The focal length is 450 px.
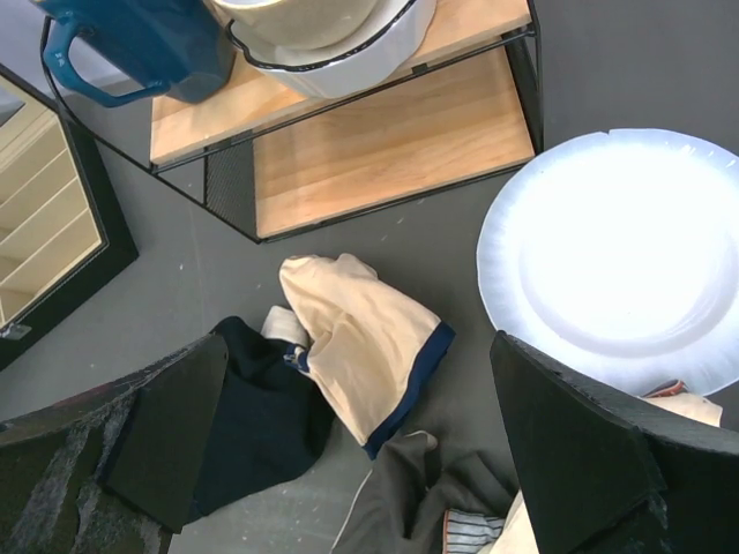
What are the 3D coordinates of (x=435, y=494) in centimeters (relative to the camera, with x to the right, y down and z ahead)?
(4.8, 15.3, 32.1)

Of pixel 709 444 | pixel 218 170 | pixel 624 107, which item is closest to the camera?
pixel 709 444

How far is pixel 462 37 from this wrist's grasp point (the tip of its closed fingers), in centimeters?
21.2

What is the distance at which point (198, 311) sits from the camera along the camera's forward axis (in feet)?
1.64

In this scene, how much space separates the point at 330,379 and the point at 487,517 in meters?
0.15

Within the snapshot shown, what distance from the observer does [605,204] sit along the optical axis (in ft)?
1.18

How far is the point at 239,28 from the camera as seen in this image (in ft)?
0.89

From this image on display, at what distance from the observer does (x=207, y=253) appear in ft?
1.69

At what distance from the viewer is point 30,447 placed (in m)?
0.06

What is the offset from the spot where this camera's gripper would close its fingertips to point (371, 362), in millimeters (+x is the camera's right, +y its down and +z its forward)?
(5, 48, 226)

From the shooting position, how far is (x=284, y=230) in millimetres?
475

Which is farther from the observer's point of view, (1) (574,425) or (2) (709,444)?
(1) (574,425)

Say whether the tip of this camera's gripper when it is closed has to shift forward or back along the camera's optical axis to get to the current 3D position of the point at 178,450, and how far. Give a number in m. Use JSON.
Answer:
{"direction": "back", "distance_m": 0.040}

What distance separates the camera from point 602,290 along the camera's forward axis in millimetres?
349

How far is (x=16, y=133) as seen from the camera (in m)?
0.62

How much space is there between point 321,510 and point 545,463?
33.9 cm

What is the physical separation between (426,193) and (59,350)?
488 millimetres

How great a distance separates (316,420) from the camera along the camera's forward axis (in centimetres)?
38.3

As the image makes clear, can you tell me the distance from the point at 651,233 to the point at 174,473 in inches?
14.44

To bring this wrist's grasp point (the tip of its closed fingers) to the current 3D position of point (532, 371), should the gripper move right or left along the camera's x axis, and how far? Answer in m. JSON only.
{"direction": "right", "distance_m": 0.045}

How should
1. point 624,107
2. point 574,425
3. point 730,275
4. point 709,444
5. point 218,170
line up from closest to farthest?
1. point 709,444
2. point 574,425
3. point 730,275
4. point 624,107
5. point 218,170

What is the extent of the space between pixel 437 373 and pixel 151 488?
31.4 cm

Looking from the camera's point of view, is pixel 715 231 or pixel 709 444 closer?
pixel 709 444

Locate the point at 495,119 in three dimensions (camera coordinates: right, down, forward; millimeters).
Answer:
(118, -151, 421)

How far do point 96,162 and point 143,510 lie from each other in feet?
2.10

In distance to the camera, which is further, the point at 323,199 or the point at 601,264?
the point at 323,199

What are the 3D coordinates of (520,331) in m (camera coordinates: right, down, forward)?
(0.114, 0.039, 0.342)
